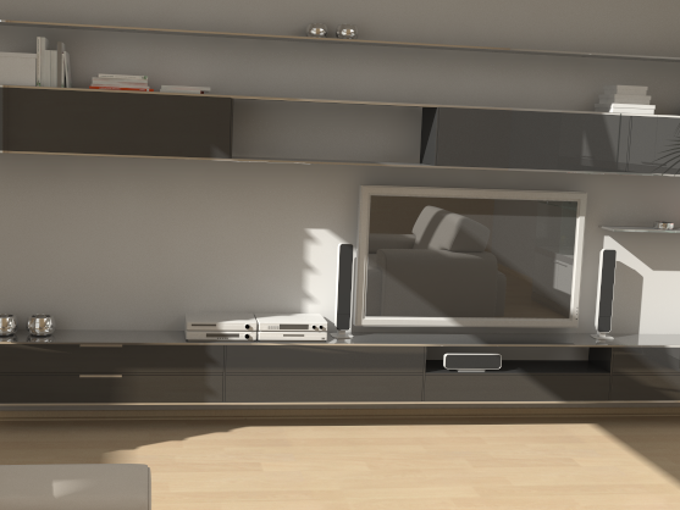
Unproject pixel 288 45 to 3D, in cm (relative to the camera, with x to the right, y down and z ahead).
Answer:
(-26, -106, 546)

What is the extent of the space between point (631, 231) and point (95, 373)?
9.32ft

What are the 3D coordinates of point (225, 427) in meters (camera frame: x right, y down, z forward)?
(-0.58, 0.87, 5.47)

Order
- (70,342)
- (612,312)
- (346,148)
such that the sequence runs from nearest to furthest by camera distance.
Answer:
(70,342) → (346,148) → (612,312)

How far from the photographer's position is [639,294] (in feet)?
19.6

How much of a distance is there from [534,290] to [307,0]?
1924 mm

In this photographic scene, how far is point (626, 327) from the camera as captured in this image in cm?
598

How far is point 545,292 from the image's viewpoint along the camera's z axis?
577cm

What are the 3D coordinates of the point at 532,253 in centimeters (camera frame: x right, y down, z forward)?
(102, -1, 573)

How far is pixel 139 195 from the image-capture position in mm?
5431

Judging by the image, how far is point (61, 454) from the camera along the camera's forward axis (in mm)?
4934

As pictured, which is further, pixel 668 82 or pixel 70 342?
pixel 668 82

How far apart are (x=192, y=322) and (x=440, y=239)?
135 cm

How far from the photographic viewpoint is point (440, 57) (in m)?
5.60

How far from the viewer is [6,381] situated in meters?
5.14

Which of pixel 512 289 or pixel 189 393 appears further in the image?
pixel 512 289

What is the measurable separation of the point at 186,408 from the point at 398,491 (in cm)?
145

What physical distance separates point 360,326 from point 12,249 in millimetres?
1812

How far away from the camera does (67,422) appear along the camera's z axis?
17.8 ft

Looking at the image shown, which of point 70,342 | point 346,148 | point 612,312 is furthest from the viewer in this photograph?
point 612,312

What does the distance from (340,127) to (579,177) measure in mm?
1332

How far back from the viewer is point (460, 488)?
4.70 metres

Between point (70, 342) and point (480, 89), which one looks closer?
point (70, 342)
